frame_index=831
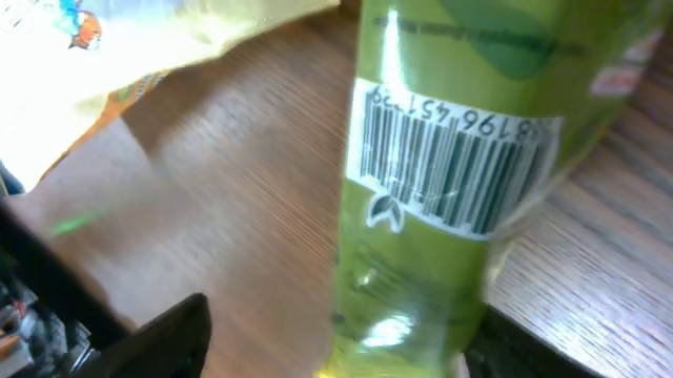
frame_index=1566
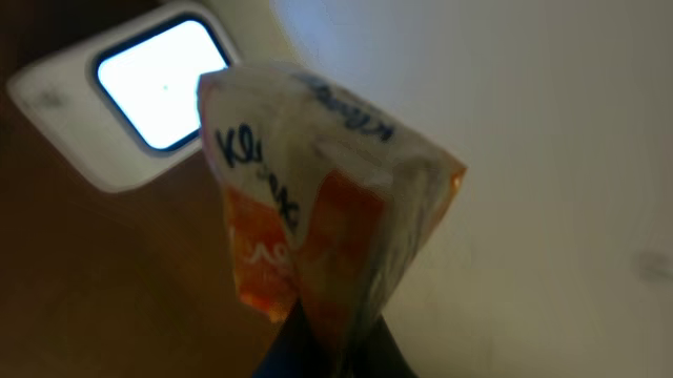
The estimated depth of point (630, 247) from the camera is 24.2 centimeters.
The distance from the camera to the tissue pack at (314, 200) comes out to 6.6 centimeters.
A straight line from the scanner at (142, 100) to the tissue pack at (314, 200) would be 21.2 centimeters long.
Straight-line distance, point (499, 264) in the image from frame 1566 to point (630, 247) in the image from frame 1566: 10.3 centimeters.
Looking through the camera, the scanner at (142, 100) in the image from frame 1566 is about 22.6 centimeters away.
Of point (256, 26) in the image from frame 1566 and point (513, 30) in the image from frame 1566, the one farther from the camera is point (256, 26) in the image from frame 1566.
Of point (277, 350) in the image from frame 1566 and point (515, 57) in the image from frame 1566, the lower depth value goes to point (277, 350) in the image from frame 1566.
